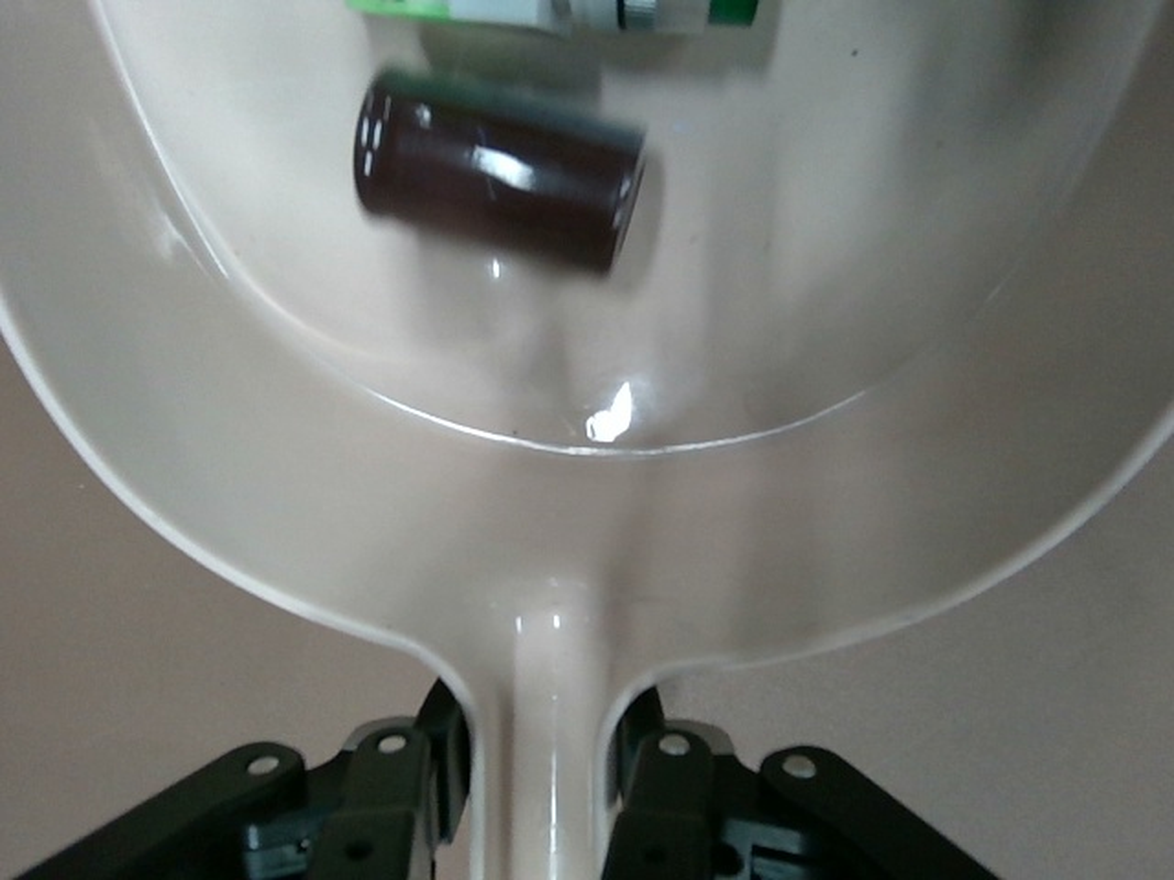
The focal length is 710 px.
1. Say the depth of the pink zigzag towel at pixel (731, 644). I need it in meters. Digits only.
Pink zigzag towel not visible
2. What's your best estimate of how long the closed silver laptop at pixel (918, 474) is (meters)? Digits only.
No closed silver laptop in view
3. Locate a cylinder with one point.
(498, 171)
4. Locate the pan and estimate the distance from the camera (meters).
(553, 497), 0.179 m
